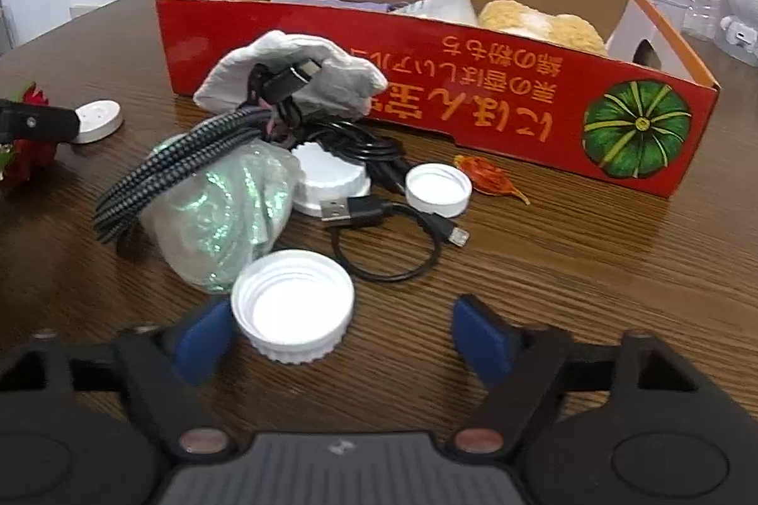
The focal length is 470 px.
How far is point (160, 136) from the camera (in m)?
0.266
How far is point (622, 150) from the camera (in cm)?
21.3
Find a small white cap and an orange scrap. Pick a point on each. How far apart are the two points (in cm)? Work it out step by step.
Small white cap: at (437, 189), depth ≈ 21.2 cm
Orange scrap: at (488, 176), depth ≈ 21.7 cm
Offset in the image plane ≈ 2.7 cm
Depth offset = 21.7 - 21.2 = 0.5 cm
Straight-line distance = sqrt(offset in the image plane^2 + depth offset^2) = sqrt(2.7^2 + 0.5^2) = 2.7 cm
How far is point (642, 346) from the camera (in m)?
0.077
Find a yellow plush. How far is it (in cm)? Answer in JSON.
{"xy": [538, 25], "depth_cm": 26.6}
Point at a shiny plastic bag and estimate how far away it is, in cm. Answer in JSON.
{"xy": [223, 223], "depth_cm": 15.9}
